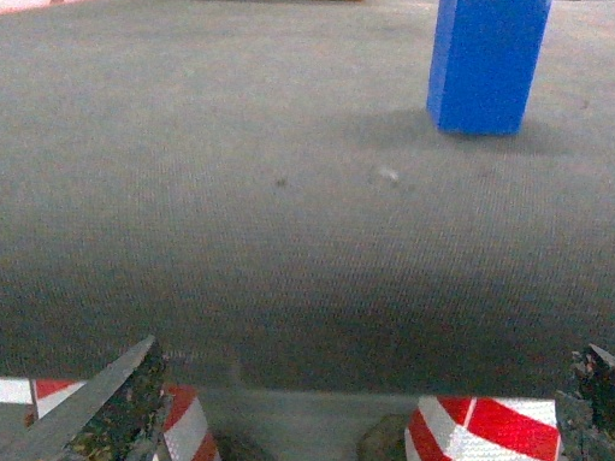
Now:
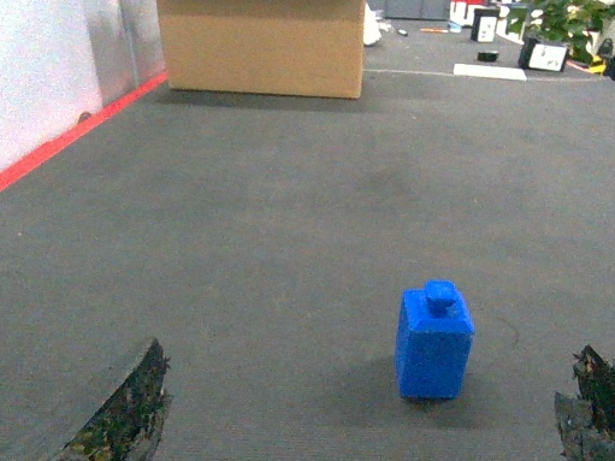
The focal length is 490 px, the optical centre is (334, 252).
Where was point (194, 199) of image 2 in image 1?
[174, 32]
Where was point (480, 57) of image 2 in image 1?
out of view
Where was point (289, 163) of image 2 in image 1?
[287, 21]
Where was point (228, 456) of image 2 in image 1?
[192, 164]
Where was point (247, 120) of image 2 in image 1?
[240, 3]
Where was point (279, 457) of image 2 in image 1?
[269, 166]
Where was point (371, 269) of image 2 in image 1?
[388, 66]
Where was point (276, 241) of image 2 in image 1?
[270, 52]
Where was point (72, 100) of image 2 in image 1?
out of view
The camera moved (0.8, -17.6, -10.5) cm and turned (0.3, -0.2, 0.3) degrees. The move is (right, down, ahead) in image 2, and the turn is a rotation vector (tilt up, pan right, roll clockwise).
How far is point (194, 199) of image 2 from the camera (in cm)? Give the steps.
Match in image 1: (174, 32)
Lens distortion: small
With the camera's turn undone = (174, 32) rotated by (-0.3, 0.2, -0.3) degrees = (175, 36)
Disparity in y = 36 - 199 = -163 px
Pixels from centre = 36 - 252 = -216 px
Depth = (focal length * move down - pixels from centre * move ahead) / disparity = (490 * (-17.6) - (-216) * (-10.5)) / (-163) = (-8624 - 2268) / (-163) = -10892 / (-163) = 66.8 cm
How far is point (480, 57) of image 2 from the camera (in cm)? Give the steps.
Match in image 1: out of view, so can't triangulate
Depth ~ 170.4 cm
